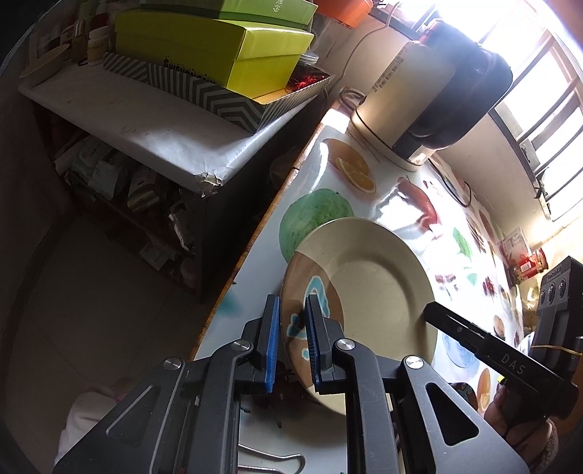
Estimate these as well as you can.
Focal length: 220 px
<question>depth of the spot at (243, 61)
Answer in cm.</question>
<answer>~15.5 centimeters</answer>
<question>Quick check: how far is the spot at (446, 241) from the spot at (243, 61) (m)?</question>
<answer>~0.328 meters</answer>
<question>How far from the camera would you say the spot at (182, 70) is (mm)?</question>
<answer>~168 millimeters</answer>
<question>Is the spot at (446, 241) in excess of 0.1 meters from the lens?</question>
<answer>yep</answer>
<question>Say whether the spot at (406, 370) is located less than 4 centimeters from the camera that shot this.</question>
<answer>nope</answer>
